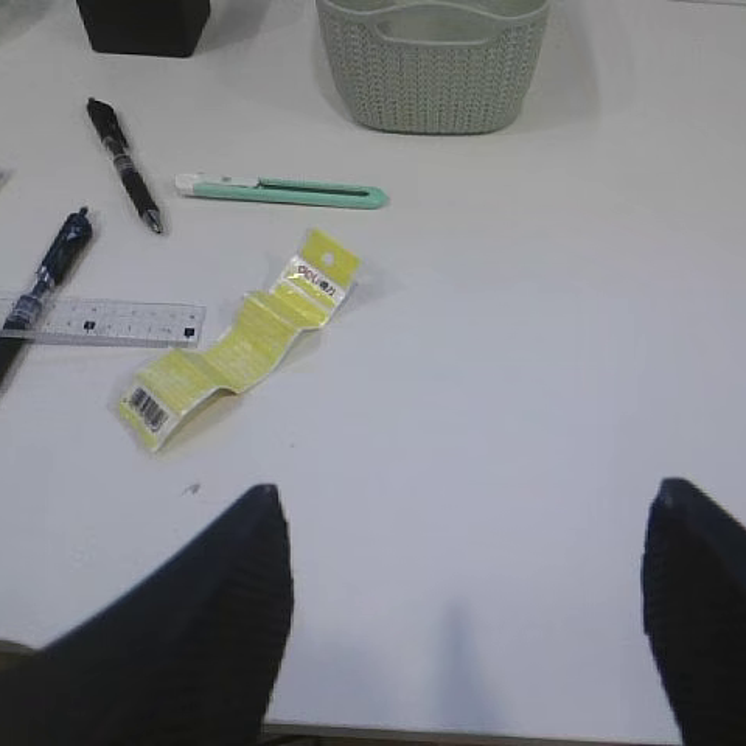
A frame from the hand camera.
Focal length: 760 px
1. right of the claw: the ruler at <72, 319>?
nope
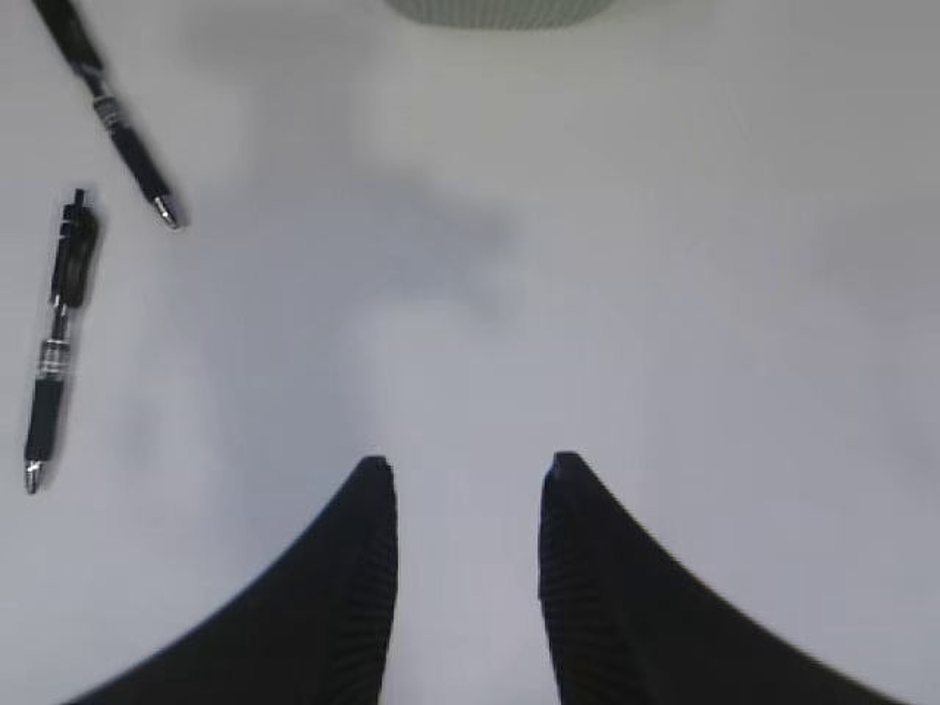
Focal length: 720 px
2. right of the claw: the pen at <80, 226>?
nope
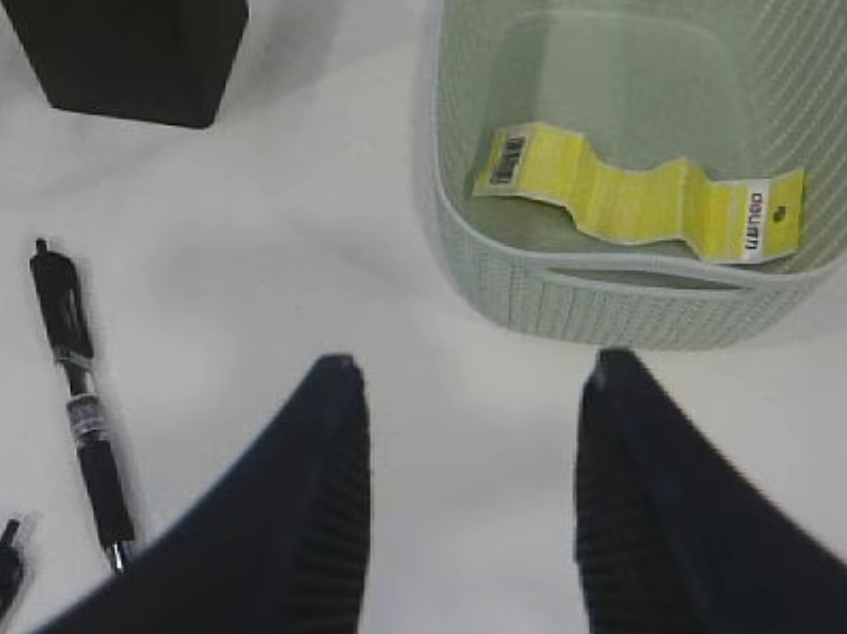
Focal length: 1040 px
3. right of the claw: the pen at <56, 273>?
nope
